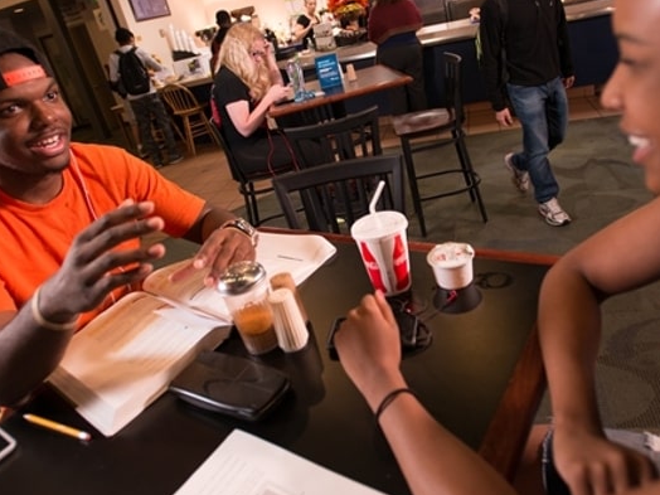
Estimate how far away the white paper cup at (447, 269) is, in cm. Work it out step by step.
Edge pixels: (451, 242), (451, 291)
Physical size across the view ≈ 10.9 cm
Size in pixels = 291 - 242 = 49 px
Focal length ≈ 480 px
Depth = focal length × physical size / size in pixels = 480 × 10.9 / 49 = 106.8 cm
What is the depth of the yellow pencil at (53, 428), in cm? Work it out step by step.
Edge pixels: (22, 415), (91, 439)
Physical size across the view ≈ 14.0 cm
Size in pixels = √((91 - 22)² + (439 - 415)²) = 73 px
Depth = focal length × physical size / size in pixels = 480 × 14.0 / 73 = 92.1 cm
